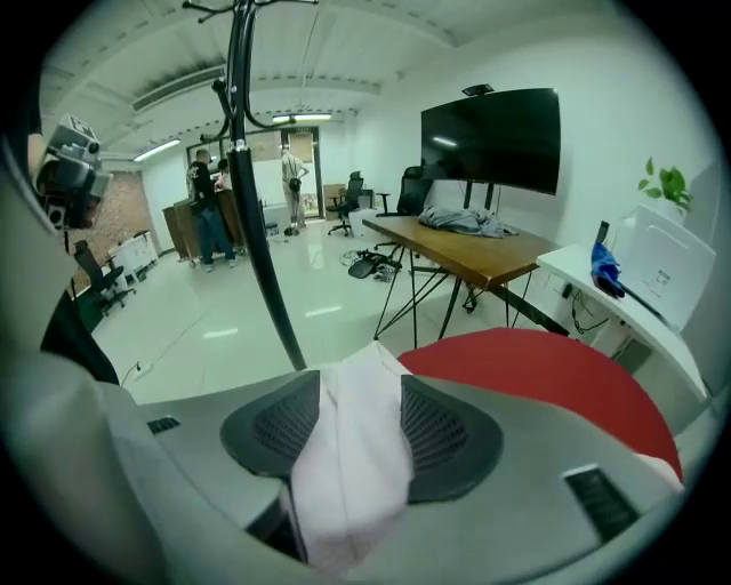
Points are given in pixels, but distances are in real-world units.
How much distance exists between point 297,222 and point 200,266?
7.344 ft

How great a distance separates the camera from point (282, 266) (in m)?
2.173

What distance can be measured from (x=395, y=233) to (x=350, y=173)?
460.9 centimetres

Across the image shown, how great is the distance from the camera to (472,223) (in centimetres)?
55.3

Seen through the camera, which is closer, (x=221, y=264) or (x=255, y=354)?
(x=255, y=354)

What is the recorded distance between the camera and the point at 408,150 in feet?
6.986

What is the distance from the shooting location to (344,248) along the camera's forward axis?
2.674 m

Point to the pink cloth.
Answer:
[350, 469]

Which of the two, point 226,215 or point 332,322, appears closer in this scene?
point 332,322

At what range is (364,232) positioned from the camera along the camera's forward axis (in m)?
3.106

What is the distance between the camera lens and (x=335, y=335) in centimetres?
117.3

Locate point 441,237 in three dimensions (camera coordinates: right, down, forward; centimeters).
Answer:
(25.4, -15.9, 50.1)

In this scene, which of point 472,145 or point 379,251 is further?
point 379,251

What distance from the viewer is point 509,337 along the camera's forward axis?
189 millimetres

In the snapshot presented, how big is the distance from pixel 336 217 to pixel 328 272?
321.1 centimetres

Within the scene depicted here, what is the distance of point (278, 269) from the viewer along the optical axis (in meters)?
2.105

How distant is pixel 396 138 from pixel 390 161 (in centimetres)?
41.5

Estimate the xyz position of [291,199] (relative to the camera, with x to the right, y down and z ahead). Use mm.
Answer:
(-1505, -1937, 3393)
